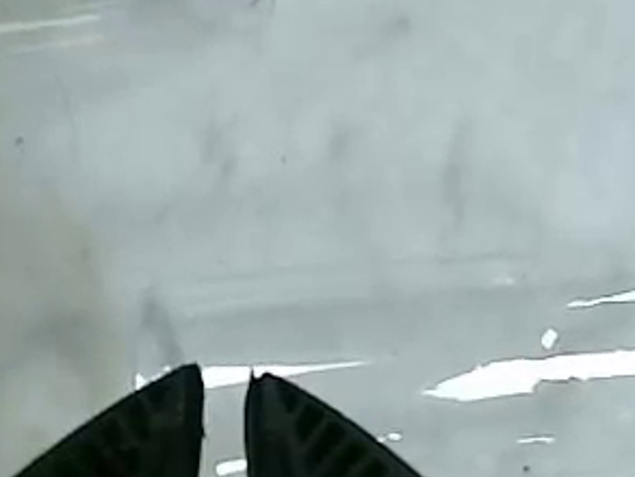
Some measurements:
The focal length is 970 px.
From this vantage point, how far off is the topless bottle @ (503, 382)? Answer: It's 21.2 cm away.
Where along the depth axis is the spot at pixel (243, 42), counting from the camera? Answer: The depth is 20.2 cm.
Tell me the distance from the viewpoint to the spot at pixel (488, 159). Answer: I'd estimate 22.0 cm.
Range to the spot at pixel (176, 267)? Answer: The camera is 19.3 cm from the spot at pixel (176, 267).
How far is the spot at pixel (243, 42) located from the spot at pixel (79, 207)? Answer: Straight line: 4.8 cm.
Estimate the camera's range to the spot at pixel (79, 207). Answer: Roughly 18.7 cm.
